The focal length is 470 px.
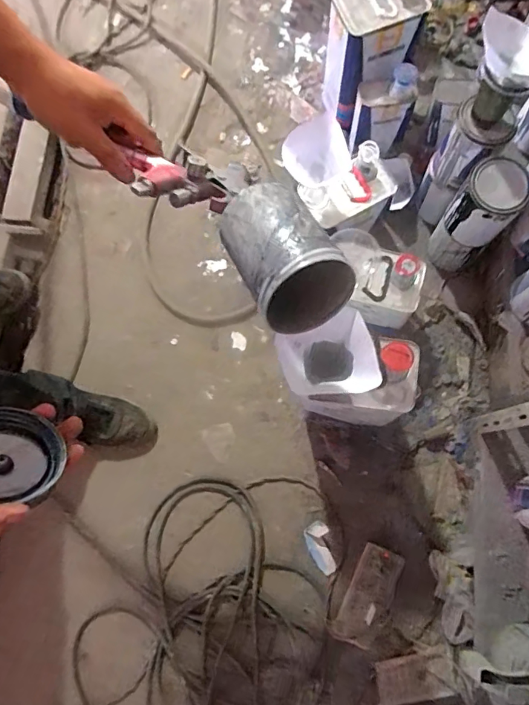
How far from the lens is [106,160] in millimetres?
467

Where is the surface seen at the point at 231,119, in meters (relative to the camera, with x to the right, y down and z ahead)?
(-0.077, -0.565, 1.180)

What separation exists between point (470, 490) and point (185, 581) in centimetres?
58.9

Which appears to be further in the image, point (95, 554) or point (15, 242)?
point (15, 242)

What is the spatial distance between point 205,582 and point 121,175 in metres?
0.752

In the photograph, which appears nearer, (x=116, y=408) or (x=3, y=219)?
(x=116, y=408)

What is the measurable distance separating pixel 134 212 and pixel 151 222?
4.8 centimetres

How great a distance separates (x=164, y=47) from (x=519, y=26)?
82.6cm

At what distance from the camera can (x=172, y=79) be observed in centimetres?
120.8

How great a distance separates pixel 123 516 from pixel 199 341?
0.395m

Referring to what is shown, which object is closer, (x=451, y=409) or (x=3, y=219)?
(x=451, y=409)

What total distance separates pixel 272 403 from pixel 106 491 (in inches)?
15.21

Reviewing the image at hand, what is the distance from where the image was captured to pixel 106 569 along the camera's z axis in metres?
0.940

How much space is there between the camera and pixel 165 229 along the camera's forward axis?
44.18 inches

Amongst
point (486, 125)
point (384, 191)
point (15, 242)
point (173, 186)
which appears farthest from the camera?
point (15, 242)

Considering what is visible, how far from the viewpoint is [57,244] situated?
1.131m

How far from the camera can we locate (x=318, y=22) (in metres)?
1.217

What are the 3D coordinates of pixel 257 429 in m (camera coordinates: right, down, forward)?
(-0.013, 0.165, 0.983)

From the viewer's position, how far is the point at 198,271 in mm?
1083

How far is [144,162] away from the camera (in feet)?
1.597

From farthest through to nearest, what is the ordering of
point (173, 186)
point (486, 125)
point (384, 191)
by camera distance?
point (384, 191)
point (486, 125)
point (173, 186)

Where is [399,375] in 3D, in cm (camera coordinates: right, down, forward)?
(19.3, 3.4, 64.6)

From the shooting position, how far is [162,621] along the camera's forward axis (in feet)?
2.924
